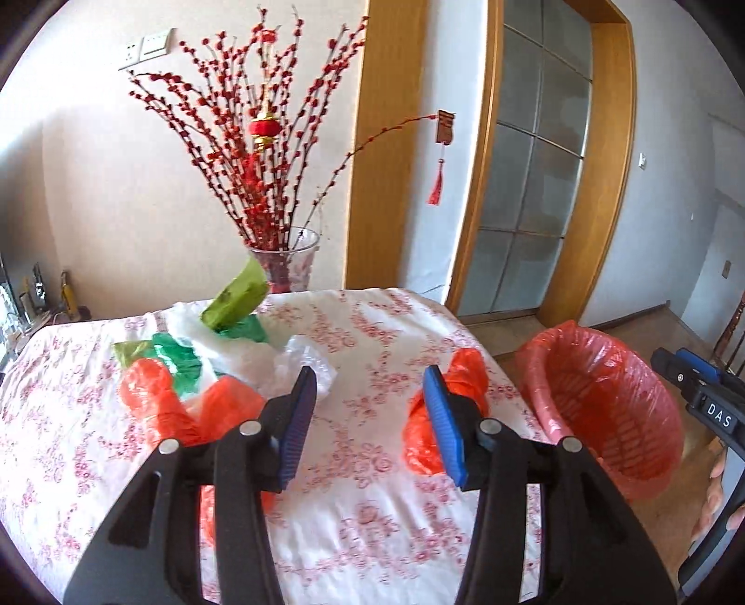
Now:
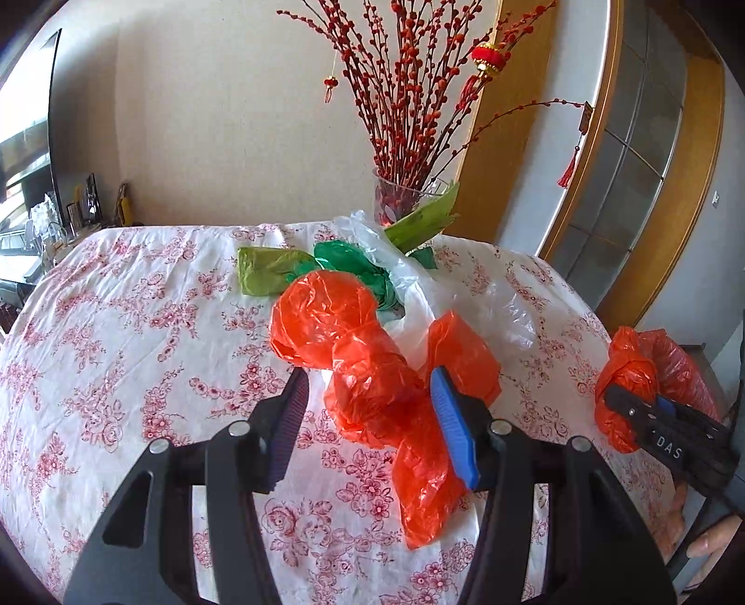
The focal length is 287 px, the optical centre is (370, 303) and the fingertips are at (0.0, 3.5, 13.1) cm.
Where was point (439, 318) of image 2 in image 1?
[215, 384]
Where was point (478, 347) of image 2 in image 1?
[253, 401]
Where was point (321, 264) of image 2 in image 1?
[157, 350]
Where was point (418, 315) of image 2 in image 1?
[207, 382]
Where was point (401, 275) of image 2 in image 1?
[197, 353]
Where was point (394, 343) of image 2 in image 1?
[178, 405]
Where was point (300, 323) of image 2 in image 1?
[133, 396]
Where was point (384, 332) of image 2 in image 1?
[173, 398]
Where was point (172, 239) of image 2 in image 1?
[88, 334]
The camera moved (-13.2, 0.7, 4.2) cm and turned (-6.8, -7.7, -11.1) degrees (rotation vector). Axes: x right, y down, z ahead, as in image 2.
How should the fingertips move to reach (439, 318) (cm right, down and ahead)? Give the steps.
Match in image 1: (215, 384)
Lens distortion: too large to triangulate
Depth ~ 15.6 cm
Right of the camera = (x - centre x) * depth / focal length = (439 - 370) * 15.6 / 287 = 3.8 cm
Down from the camera = (y - centre y) * depth / focal length = (318 - 303) * 15.6 / 287 = 0.8 cm
From the fingertips = (right, down, depth) - fingertips = (3.8, 0.8, 15.6) - (0.0, 3.5, 13.1) = (3.8, -2.7, 2.5) cm
Between the fingers? no
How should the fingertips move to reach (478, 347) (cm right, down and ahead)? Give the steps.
Match in image 1: (253, 401)
Lens distortion: too large to triangulate
Depth ~ 15.6 cm
Right of the camera ~ 6.3 cm
Down from the camera ~ 2.5 cm
From the fingertips = (right, down, depth) - fingertips = (6.3, 2.5, 15.6) - (0.0, 3.5, 13.1) = (6.3, -1.0, 2.5) cm
Between the fingers? no
